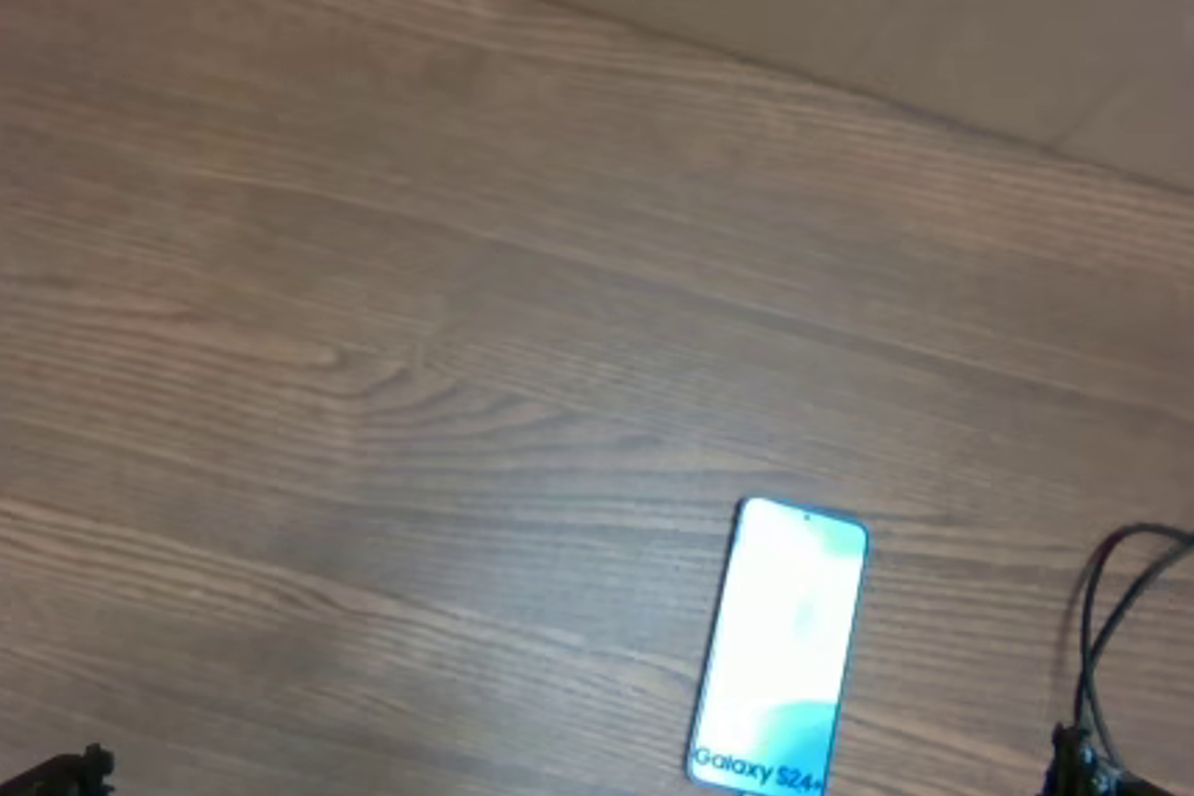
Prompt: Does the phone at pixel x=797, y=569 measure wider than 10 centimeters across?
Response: No.

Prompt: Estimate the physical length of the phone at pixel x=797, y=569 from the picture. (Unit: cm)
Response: 15.6

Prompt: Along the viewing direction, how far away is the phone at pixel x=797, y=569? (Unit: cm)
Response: 49.9

